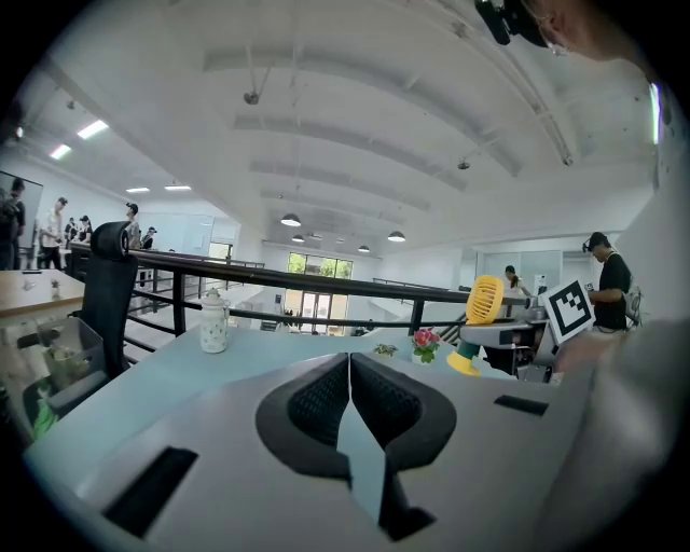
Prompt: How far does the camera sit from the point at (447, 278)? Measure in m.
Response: Around 4.14 m.

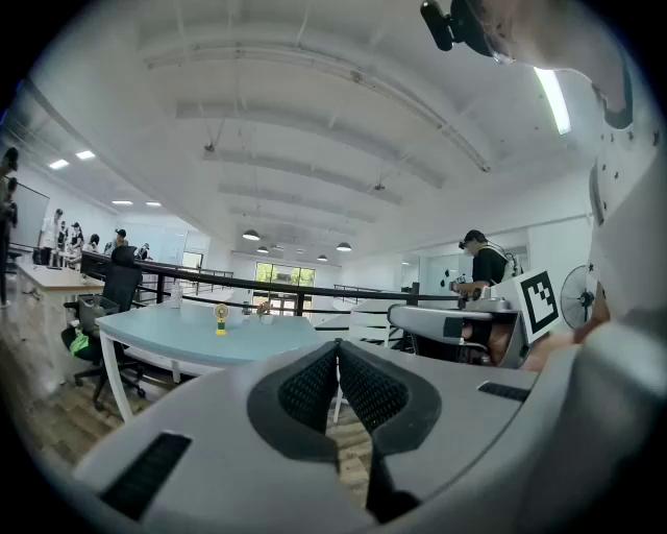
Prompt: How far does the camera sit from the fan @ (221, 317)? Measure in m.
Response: Around 0.68 m.

